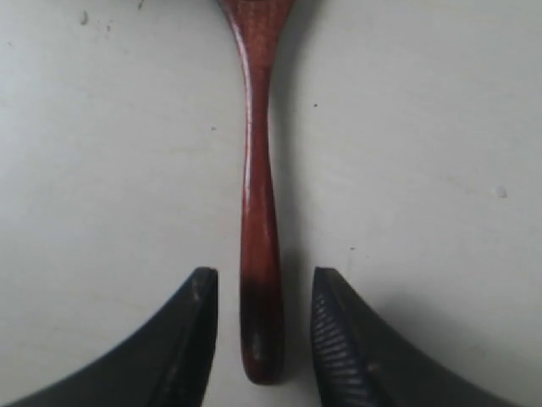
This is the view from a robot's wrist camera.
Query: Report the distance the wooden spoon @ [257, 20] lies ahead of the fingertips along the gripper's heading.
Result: 52 millimeters or so.
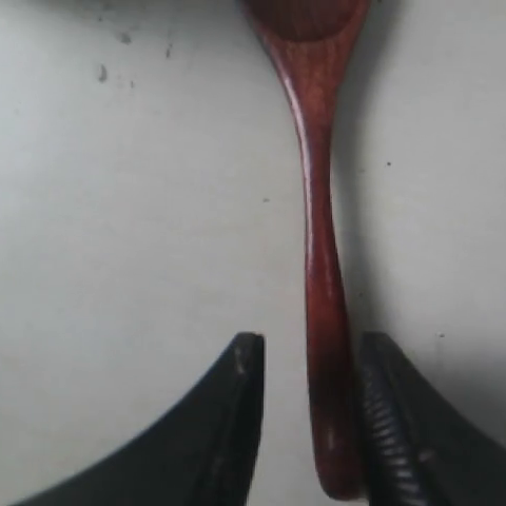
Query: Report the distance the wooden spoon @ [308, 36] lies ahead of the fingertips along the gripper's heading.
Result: 52 millimeters or so.
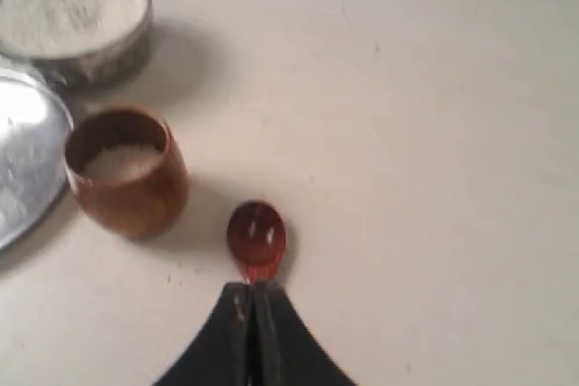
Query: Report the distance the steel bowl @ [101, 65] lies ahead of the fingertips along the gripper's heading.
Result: 308 millimeters or so.
